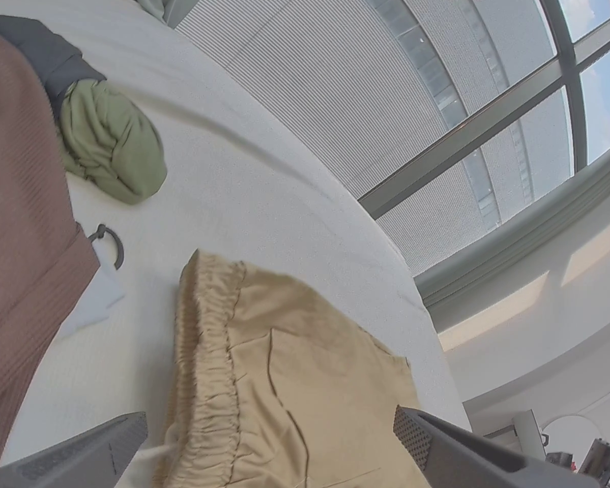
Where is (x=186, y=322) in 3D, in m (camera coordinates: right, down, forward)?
(-0.062, 0.040, 0.126)

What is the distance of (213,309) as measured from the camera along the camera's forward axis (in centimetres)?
13.6

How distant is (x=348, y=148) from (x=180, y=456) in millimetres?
1436

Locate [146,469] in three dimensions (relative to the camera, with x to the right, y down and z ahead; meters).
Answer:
(-0.080, 0.118, 0.091)

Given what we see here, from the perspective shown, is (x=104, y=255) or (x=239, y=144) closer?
(x=104, y=255)

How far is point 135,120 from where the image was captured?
0.197 meters

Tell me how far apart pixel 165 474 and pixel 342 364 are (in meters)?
0.216

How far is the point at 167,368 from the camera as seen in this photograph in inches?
5.55

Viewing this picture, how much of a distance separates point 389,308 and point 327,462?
1.788ft

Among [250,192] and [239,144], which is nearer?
[250,192]

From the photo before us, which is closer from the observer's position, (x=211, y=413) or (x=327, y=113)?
(x=211, y=413)

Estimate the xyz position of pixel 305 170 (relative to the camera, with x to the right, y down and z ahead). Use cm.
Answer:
(0.4, -21.4, 76.2)

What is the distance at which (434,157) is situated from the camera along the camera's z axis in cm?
138.2

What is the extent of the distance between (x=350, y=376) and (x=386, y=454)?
0.092 meters

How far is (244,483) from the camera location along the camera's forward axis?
0.306ft

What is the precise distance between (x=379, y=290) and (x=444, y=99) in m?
1.187

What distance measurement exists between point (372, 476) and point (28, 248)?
280 mm

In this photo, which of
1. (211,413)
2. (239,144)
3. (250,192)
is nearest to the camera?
(211,413)

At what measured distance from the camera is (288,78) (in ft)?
3.553

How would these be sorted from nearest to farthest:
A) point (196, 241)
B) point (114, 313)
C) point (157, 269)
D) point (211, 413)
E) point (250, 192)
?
point (211, 413), point (114, 313), point (157, 269), point (196, 241), point (250, 192)

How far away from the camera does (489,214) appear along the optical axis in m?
1.652

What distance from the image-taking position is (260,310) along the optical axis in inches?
7.09

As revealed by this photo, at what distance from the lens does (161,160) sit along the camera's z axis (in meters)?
0.216
